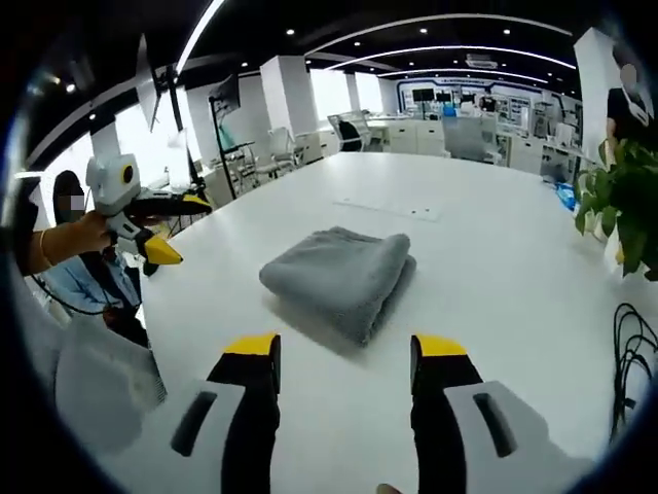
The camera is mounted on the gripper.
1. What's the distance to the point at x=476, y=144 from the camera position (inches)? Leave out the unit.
70.8
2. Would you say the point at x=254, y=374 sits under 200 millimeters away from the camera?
yes
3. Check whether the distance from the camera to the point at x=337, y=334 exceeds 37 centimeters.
no
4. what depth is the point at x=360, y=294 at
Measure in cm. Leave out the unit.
24.9
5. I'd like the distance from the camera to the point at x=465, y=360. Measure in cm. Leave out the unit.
6.6
